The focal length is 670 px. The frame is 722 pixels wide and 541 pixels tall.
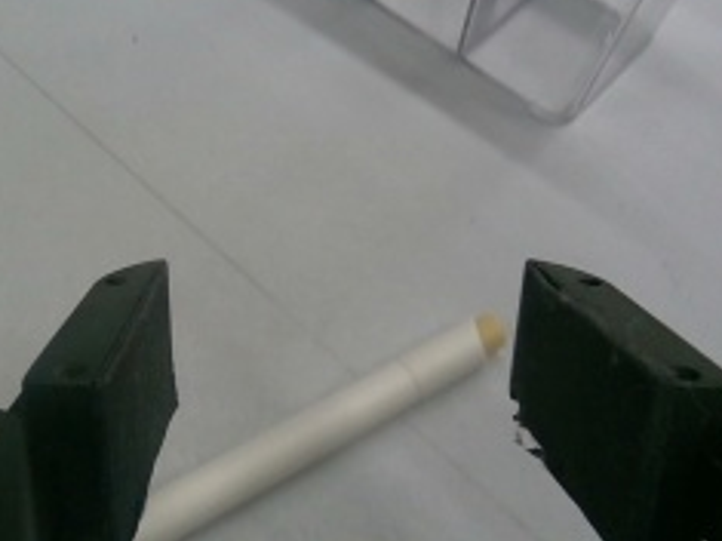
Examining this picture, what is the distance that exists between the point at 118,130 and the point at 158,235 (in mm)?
43

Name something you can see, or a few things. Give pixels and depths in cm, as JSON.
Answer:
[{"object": "slim stick", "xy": [327, 416], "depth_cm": 17.1}]

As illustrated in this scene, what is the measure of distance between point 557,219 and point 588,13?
81 mm

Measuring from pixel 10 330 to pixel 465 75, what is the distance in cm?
16.6

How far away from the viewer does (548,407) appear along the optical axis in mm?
95

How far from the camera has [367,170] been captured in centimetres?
21.1

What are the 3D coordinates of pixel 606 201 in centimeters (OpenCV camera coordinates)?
(7.4, -2.1, 21.3)

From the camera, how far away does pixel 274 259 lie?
19.5cm

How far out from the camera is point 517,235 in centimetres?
20.5

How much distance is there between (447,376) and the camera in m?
0.179

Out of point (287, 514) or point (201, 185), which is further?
point (201, 185)

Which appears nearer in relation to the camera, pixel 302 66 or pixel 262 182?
pixel 262 182

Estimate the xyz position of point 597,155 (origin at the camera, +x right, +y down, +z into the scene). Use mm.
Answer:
(74, -36, 220)

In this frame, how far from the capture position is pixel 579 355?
0.088 meters

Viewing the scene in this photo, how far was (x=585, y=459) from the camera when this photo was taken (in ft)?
0.284

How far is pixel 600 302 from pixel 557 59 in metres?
0.162

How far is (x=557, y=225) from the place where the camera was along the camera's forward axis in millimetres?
208

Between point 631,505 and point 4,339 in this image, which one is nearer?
point 631,505
